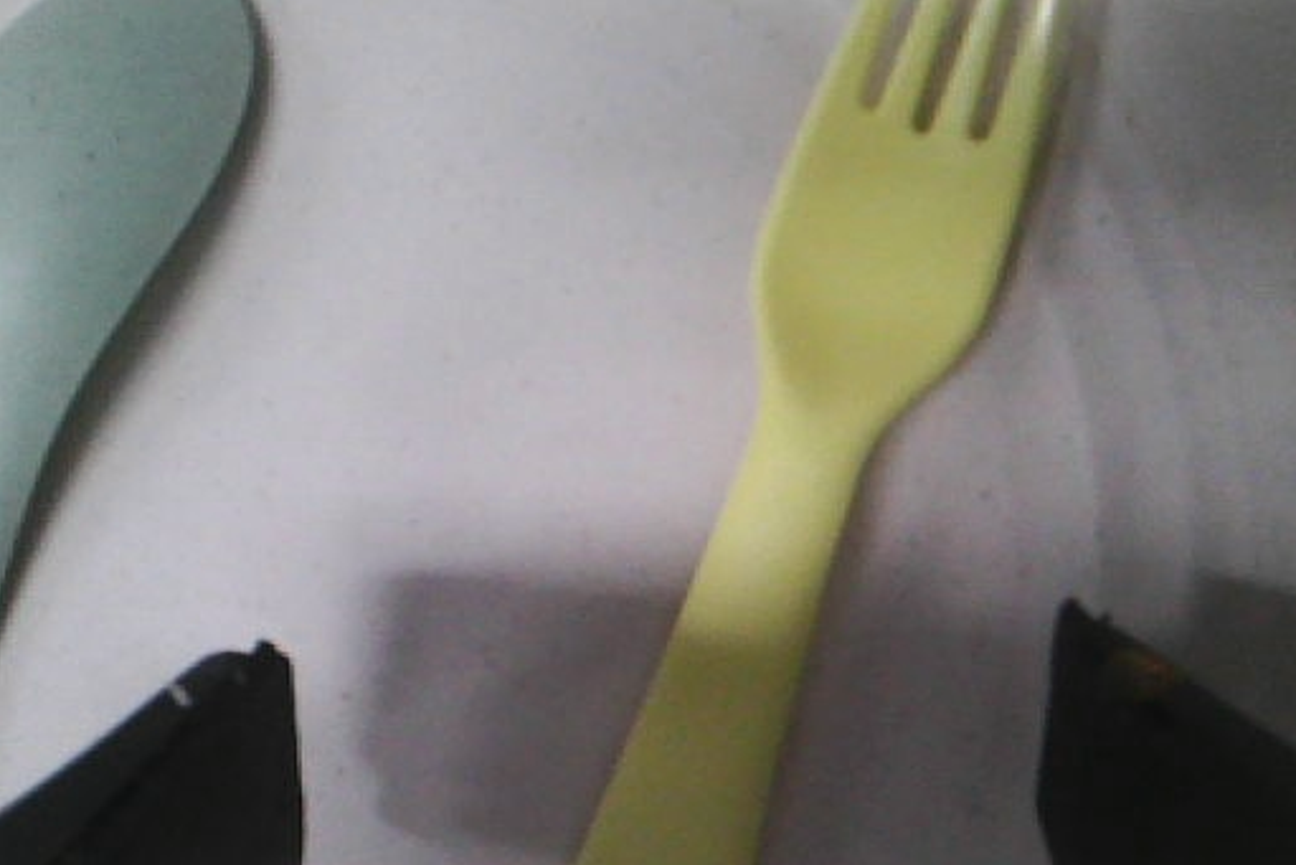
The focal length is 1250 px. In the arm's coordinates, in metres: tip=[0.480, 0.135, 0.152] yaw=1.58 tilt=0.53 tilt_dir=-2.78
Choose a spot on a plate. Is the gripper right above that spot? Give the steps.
Plate: pixel (412, 435)
Going straight down, the gripper lands at: (700, 712)
Gap right in the picture ≈ -0.035 m
Gap up in the picture ≈ 0.031 m
Picture right, in the arm's axes = (cos(yaw), sin(yaw)) = (cos(1.58), sin(1.58)) = (-0.009, 1.000)
Picture up, in the arm's axes = (-sin(yaw), cos(yaw)) = (-1.000, -0.009)
Move = gap right × picture right + gap up × picture up = -0.035 × (-0.009, 1.000) + 0.031 × (-1.000, -0.009) = (-0.031, -0.035) m
Target = tip + move = (0.480, 0.135) + (-0.031, -0.035) = (0.449, 0.100) m
Length of the move = √((-0.031)² + (-0.035)²) = 0.047 m
Lined up (within 0.02 m)? 0.047 ≥ 0.02, so no
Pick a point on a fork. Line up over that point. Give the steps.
Fork: pixel (904, 181)
Going straight down, the gripper lands at: (700, 712)
Gap right in the picture ≈ 0.024 m
Gap up in the picture ≈ 0.056 m
Picture right, in the arm's axes = (cos(yaw), sin(yaw)) = (cos(1.58), sin(1.58)) = (-0.009, 1.000)
Picture up, in the arm's axes = (-sin(yaw), cos(yaw)) = (-1.000, -0.009)
Move = gap right × picture right + gap up × picture up = 0.024 × (-0.009, 1.000) + 0.056 × (-1.000, -0.009) = (-0.056, 0.023) m
Target = tip + move = (0.480, 0.135) + (-0.056, 0.023) = (0.424, 0.158) m
Length of the move = √((-0.056)² + 0.023²) = 0.061 m
Lined up before moving (within 0.02 m)? 0.061 ≥ 0.02, so no
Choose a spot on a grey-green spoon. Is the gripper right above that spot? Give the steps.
Grey-green spoon: pixel (79, 143)
Going straight down, the gripper lands at: (700, 712)
Gap right in the picture ≈ -0.069 m
Gap up in the picture ≈ 0.066 m
Picture right, in the arm's axes = (cos(yaw), sin(yaw)) = (cos(1.58), sin(1.58)) = (-0.009, 1.000)
Picture up, in the arm's axes = (-sin(yaw), cos(yaw)) = (-1.000, -0.009)
Move = gap right × picture right + gap up × picture up = -0.069 × (-0.009, 1.000) + 0.066 × (-1.000, -0.009) = (-0.065, -0.070) m
Target = tip + move = (0.480, 0.135) + (-0.065, -0.070) = (0.415, 0.065) m
Length of the move = √((-0.065)² + (-0.070)²) = 0.096 m
Lined up (within 0.02 m)? 0.096 ≥ 0.02, so no
